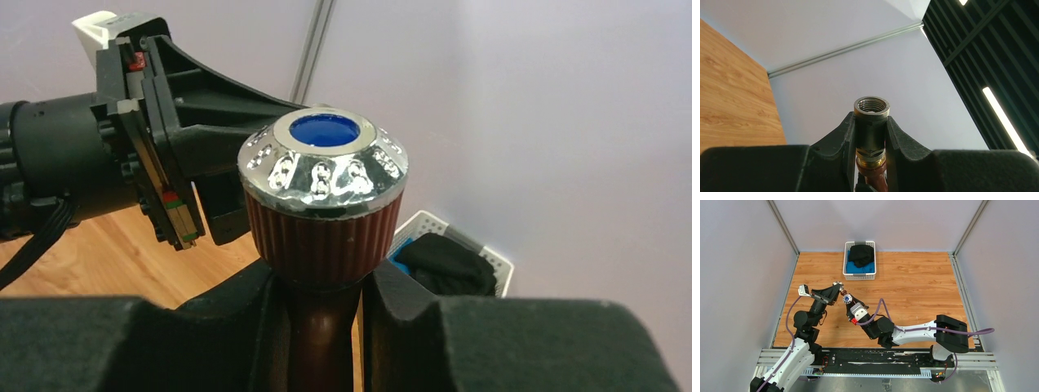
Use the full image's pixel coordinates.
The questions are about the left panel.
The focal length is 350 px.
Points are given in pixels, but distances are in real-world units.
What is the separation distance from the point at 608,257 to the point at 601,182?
0.436ft

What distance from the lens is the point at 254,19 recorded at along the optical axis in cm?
64.5

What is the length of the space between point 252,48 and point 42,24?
330 mm

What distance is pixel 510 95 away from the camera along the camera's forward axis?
614mm

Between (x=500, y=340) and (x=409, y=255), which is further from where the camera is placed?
(x=409, y=255)

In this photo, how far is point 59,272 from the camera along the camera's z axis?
0.43 m

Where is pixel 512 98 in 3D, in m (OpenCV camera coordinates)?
(0.298, -0.169, 0.614)

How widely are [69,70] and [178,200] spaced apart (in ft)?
1.48

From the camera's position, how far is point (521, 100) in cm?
60.6

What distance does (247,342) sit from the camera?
6.4 cm

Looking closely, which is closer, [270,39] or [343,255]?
[343,255]

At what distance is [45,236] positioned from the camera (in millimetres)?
148

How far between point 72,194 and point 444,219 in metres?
0.67

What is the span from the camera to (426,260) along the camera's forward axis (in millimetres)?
609

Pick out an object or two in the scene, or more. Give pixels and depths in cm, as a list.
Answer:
- ribbed round knob (324, 191): 7.3 cm

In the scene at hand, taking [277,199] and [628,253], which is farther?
[628,253]

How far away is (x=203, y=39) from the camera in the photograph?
1.941 ft

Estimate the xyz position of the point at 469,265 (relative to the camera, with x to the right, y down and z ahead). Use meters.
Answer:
(0.217, 0.121, 0.594)
